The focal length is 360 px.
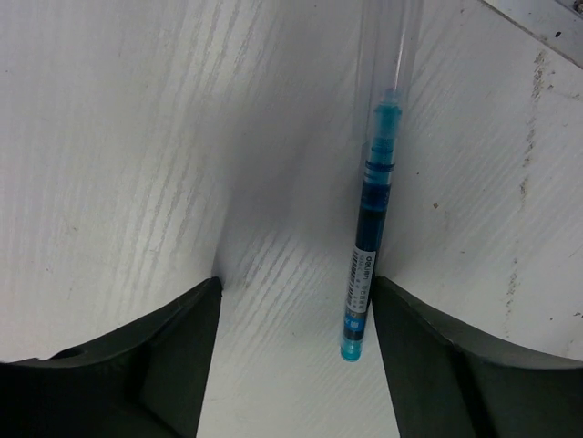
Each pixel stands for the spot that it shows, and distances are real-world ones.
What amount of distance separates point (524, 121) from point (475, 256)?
5.4 centimetres

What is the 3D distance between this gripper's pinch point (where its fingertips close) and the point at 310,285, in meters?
0.01

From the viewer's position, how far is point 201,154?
0.12m

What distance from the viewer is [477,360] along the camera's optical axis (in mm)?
67

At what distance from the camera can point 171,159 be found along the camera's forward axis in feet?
0.41

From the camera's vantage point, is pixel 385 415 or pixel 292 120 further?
pixel 385 415

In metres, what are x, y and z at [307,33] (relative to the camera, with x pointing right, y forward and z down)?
(0.003, 0.108, -0.058)

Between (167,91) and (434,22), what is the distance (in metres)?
0.09

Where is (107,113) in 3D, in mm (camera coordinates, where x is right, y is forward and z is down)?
(-64, 119, -37)

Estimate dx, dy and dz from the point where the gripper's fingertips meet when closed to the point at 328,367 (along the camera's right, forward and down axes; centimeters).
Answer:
(1.6, 2.5, 5.2)

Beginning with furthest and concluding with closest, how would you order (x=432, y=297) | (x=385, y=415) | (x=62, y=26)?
(x=385, y=415)
(x=432, y=297)
(x=62, y=26)

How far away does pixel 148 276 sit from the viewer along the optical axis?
5.88 inches

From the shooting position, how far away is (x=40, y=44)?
0.11m

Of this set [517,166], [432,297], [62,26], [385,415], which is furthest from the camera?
[385,415]

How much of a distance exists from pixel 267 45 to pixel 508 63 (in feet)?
0.25

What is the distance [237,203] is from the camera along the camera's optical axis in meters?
0.13

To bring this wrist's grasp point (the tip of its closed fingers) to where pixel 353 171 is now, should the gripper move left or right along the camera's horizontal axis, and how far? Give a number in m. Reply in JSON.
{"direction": "right", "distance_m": 0.021}

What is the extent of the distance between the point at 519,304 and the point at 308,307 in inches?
3.69

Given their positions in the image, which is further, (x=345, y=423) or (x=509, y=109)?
(x=345, y=423)

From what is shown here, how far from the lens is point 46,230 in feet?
0.46

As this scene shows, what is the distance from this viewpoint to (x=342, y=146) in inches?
4.88

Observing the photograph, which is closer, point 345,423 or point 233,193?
point 233,193

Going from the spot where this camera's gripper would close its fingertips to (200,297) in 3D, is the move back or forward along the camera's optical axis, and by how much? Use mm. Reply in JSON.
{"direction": "back", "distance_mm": 32}

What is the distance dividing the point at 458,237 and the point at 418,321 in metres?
0.06

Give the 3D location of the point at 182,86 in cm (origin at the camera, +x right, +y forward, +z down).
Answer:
(-3.7, 11.5, -4.5)

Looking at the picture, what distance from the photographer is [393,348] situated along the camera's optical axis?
0.379 feet

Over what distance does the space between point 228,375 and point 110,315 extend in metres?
0.06
